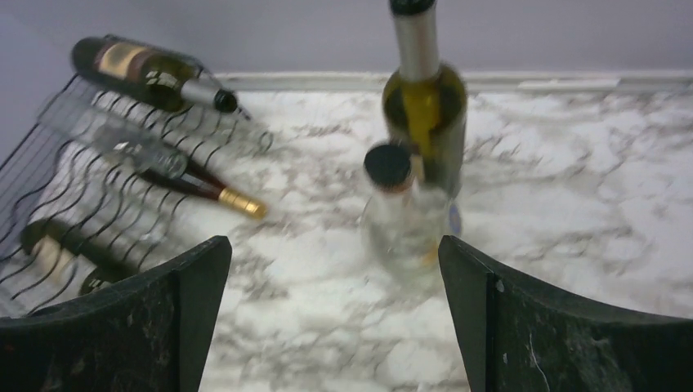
left or right: which way must the green wine bottle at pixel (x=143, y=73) shift to be centred horizontally in the frame?
(A) right
(B) left
=> A
How should the gripper move laterally to back off from the dark cap at pixel (x=386, y=161): to the right or to the left?
(A) left
(B) right
=> A
When the gold cap at pixel (x=232, y=198) is moved to the dark cap at pixel (x=386, y=161), does it go right or left in the photo?
(A) left
(B) right
=> B
In the image, is the dark cap at pixel (x=386, y=161) down or up with respect to the green wine bottle?
(A) down
(B) up
=> A
